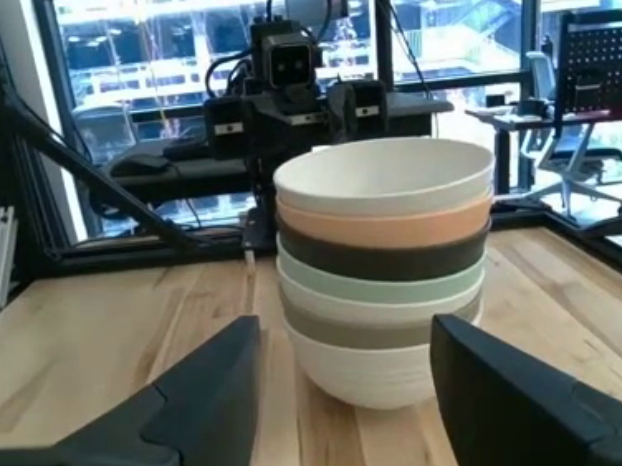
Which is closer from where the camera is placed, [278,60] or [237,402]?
[237,402]

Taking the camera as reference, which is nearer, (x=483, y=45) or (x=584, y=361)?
(x=584, y=361)

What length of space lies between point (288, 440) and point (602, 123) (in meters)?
2.563

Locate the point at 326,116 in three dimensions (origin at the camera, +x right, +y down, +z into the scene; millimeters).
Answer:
(16, -119, 552)

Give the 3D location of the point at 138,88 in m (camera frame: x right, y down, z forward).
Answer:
(-1.130, -0.944, 3.501)

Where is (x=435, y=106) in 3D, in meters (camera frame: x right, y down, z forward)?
(0.267, -0.271, 1.162)

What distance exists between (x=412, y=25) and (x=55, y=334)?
359.0cm

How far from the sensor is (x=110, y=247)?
2.675 ft

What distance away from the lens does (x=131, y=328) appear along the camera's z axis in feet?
1.931

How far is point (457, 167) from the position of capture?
0.393m

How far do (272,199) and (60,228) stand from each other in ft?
1.109

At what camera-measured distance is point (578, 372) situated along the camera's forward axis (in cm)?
43.6

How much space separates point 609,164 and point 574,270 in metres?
3.432

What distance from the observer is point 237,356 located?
8.4 cm

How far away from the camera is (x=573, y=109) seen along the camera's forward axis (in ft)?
8.004

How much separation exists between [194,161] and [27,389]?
0.812 meters

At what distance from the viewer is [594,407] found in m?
0.067

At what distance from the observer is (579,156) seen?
3.455 meters

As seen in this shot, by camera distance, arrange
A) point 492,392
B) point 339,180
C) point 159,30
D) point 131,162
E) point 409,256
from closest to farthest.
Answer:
point 492,392 → point 409,256 → point 339,180 → point 131,162 → point 159,30

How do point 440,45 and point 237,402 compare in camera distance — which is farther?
point 440,45

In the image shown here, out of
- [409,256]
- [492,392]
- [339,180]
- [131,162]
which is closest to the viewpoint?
[492,392]

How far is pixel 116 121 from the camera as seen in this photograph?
351.0 cm

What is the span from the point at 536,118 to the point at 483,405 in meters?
2.726
